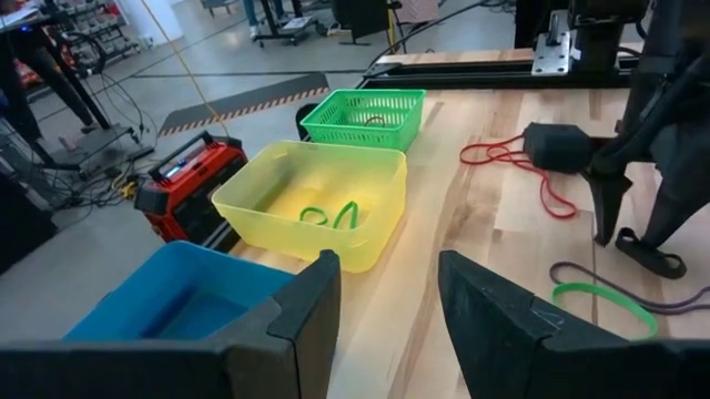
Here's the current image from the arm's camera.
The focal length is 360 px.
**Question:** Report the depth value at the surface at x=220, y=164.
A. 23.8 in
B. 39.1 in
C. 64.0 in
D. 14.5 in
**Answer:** C

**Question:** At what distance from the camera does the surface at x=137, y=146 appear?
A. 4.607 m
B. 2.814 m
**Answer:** B

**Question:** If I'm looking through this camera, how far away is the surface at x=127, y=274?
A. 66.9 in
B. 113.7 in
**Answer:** A

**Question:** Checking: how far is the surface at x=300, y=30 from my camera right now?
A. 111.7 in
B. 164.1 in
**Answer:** B

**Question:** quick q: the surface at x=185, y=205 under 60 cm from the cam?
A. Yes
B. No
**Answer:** B

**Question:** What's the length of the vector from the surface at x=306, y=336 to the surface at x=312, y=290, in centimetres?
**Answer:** 1.3 cm

